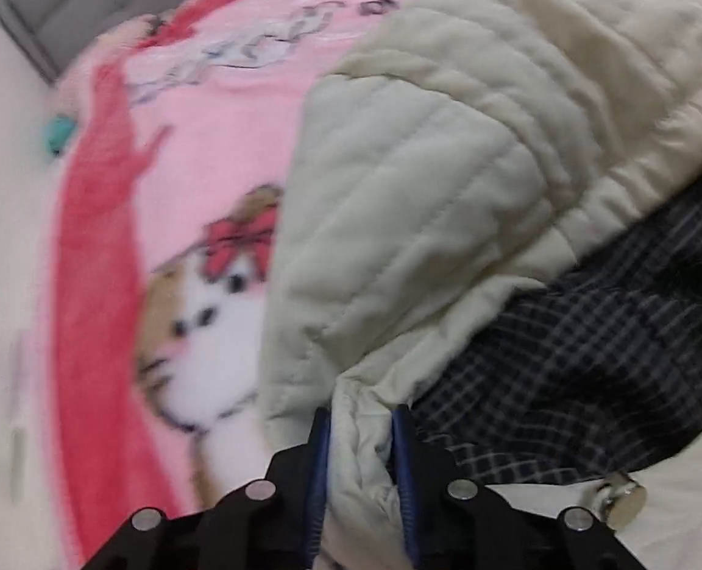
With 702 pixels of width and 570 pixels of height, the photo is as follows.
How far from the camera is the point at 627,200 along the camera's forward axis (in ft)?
0.386

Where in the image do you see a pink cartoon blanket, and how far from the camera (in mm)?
(201,123), 339 mm

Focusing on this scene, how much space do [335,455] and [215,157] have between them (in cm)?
27.2

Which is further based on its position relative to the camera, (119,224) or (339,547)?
(119,224)

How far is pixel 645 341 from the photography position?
9.7cm

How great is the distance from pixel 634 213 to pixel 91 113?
2.702ft

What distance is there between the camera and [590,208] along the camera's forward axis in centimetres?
12.2

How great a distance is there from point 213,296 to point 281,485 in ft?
0.485

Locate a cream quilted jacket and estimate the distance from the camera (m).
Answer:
(463,136), 0.106 m

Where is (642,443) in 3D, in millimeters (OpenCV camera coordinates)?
(103, 52, 93)

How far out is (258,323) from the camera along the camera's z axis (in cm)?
18.8

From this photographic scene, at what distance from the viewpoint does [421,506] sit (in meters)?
0.068

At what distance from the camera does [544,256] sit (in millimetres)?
124

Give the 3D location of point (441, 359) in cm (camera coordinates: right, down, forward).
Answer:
(2.9, 2.4, 11.7)

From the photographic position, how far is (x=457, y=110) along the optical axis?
0.108 m

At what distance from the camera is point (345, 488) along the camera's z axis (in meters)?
0.088

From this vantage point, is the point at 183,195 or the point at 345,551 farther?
the point at 183,195

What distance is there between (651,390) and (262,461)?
16.2 centimetres
